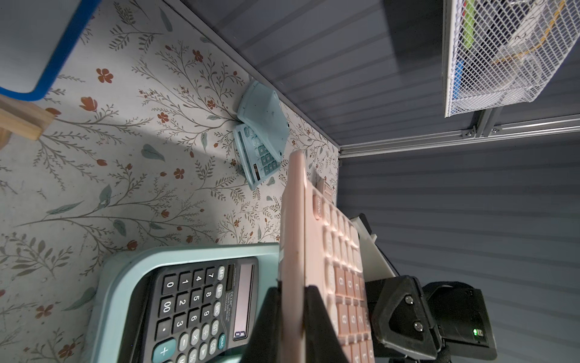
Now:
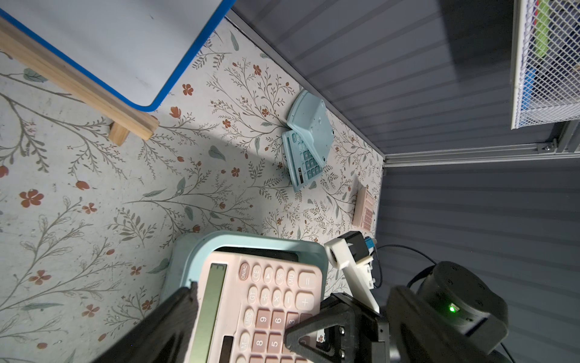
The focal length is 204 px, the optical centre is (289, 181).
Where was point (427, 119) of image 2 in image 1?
[375, 110]
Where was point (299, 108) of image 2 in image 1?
[250, 99]
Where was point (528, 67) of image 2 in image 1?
[458, 58]
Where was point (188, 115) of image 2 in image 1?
[108, 107]
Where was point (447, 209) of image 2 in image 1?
[395, 193]
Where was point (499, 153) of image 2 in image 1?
[434, 140]
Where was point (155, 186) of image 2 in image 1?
[65, 200]
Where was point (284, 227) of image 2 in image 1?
[242, 229]
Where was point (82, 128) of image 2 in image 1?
out of view
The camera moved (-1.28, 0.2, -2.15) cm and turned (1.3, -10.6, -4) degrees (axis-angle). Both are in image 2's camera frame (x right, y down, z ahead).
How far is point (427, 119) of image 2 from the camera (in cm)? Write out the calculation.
Same point in image 1: (375, 110)
Lens distortion: small
With the camera's turn undone = (375, 110) rotated by (-1.3, 10.6, 4) degrees = (428, 116)
Shift in y = 116 − 119 = -3 px, too small to triangulate
Estimated depth ≈ 56.0 cm
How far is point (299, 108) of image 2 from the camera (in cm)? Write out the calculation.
Same point in image 1: (250, 99)
Lens distortion: small
With the camera's turn undone = (250, 99) rotated by (-1.3, 10.6, 4) degrees = (294, 104)
Shift in x = 294 − 299 = -5 px, too small to triangulate
Estimated depth ≈ 44.7 cm
